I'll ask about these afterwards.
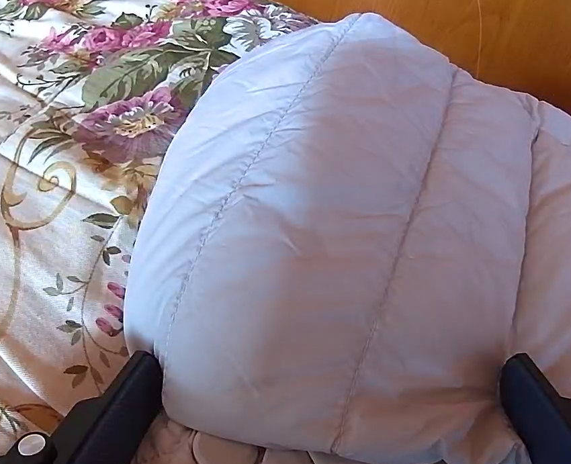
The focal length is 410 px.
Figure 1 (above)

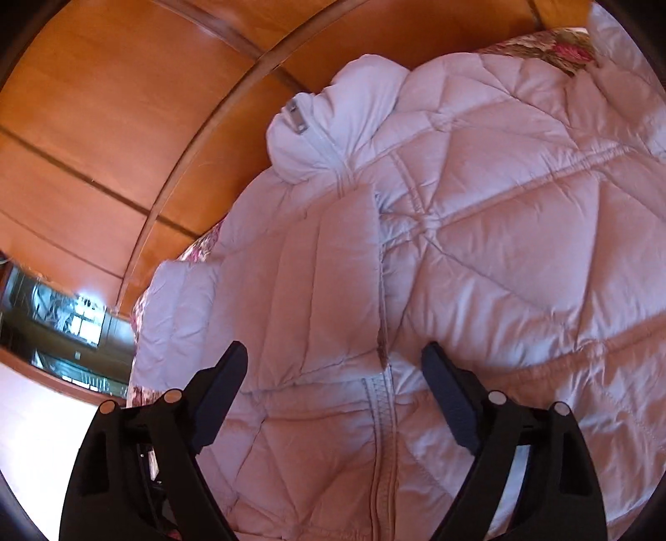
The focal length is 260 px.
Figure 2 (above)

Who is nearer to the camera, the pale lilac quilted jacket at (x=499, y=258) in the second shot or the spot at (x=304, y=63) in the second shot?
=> pale lilac quilted jacket at (x=499, y=258) in the second shot
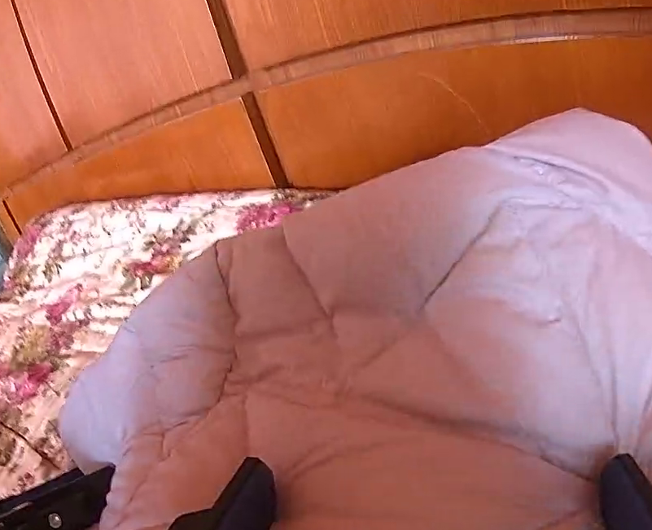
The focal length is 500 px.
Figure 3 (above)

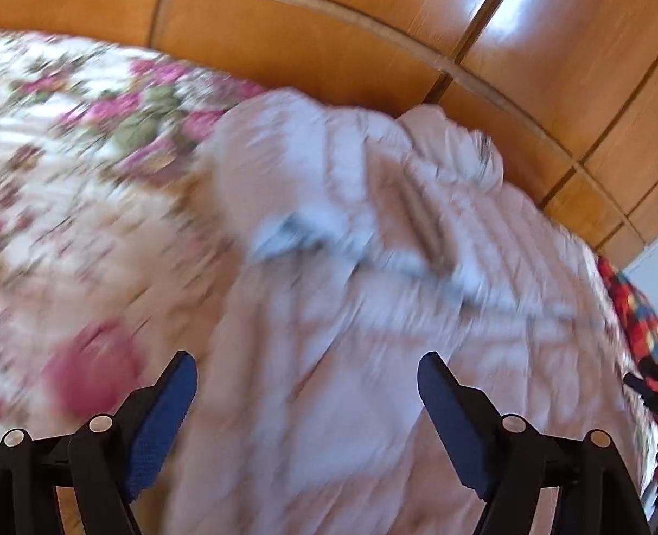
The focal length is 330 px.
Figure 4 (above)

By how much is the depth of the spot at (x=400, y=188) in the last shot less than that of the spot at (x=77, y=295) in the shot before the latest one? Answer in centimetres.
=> 29.6
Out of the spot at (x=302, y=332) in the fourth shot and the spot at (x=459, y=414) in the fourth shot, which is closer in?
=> spot at (x=459, y=414) in the fourth shot
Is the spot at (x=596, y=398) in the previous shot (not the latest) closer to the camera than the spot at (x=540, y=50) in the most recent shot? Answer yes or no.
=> yes
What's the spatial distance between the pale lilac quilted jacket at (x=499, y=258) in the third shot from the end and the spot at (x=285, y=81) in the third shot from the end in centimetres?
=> 36.7
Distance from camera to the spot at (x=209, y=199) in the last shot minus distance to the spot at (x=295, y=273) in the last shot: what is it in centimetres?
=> 4.0
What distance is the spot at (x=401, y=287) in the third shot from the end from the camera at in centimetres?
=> 13.2
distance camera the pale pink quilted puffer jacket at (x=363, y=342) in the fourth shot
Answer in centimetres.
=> 18.9
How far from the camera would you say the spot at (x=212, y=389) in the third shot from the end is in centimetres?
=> 7.9
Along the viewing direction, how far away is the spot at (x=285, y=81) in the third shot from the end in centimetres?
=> 29.0
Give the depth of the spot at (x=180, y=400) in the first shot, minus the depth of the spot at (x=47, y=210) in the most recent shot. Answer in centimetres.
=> -8.1
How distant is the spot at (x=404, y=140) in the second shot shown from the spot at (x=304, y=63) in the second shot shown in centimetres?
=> 24.4
